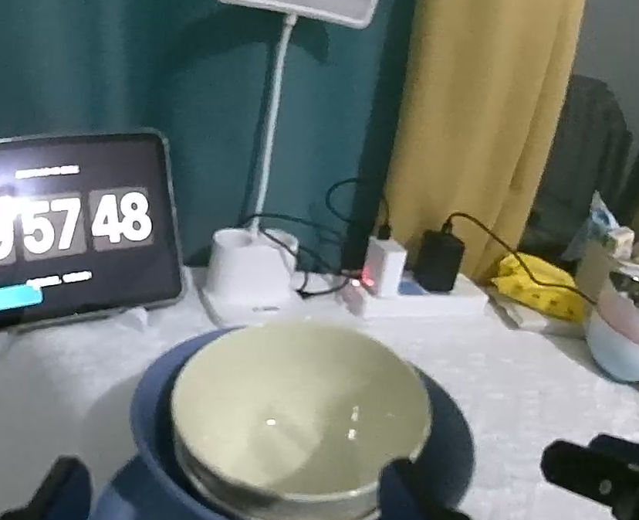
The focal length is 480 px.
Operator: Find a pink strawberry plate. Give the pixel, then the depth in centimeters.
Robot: Not in this picture.
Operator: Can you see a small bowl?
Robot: Yes.
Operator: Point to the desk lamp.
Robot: (254, 286)
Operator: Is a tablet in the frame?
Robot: Yes.
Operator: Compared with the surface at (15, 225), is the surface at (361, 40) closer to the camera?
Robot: No.
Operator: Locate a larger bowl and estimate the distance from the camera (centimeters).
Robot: (157, 457), 17.6 cm
